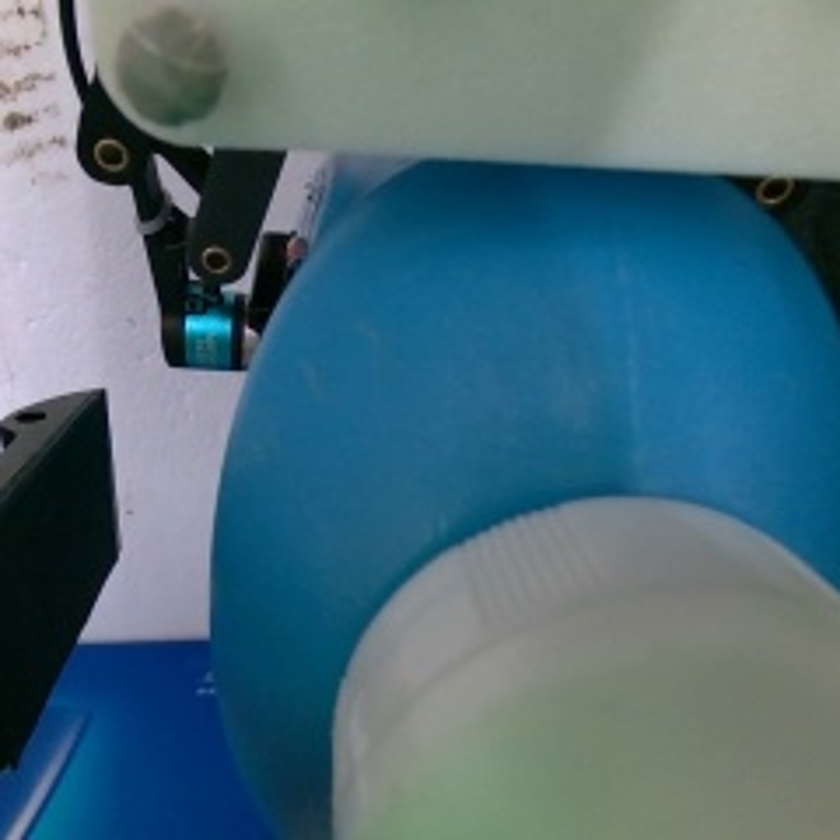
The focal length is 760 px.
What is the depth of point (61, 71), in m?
0.270
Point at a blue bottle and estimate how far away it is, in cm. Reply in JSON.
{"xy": [554, 341], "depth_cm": 6.7}
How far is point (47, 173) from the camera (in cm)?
28.1
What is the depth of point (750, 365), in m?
0.068
